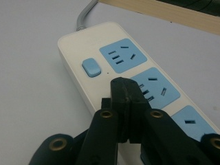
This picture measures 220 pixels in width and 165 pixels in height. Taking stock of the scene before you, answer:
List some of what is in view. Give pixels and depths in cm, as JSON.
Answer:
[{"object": "power strip", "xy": [115, 68], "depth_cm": 12.8}]

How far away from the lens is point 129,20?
21.8 cm

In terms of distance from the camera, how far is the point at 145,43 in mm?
192

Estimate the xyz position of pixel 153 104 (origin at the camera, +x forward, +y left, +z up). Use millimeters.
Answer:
(111, -32, -17)

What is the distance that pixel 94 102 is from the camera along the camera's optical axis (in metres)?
0.111

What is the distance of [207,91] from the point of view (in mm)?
157

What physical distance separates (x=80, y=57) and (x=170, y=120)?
0.095 metres

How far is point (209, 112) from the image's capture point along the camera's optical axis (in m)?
0.144

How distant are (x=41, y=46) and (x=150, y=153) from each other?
168 mm

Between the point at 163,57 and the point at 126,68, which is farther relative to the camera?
the point at 163,57

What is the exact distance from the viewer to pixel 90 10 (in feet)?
0.734

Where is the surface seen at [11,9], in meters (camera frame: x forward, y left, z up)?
(0.217, 0.144, 0.108)

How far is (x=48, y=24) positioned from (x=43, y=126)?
143mm

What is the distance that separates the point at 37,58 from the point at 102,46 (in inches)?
3.17

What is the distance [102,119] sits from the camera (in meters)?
0.066

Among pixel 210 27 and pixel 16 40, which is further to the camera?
pixel 210 27

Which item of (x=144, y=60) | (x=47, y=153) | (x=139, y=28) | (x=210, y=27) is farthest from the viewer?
(x=210, y=27)

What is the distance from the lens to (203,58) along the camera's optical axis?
18.5 cm
